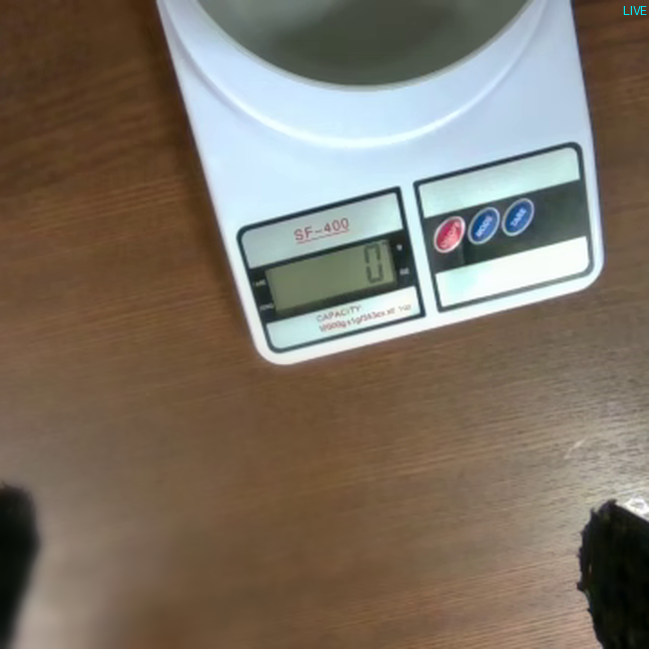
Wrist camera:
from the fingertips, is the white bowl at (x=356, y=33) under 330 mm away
yep
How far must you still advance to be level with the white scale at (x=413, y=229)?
approximately 161 mm
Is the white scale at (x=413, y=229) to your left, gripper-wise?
nope
